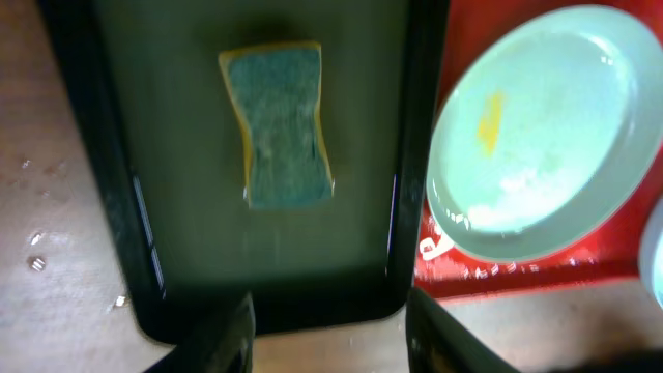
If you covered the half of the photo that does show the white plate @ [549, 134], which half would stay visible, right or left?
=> left
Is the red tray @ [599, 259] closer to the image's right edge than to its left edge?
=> yes
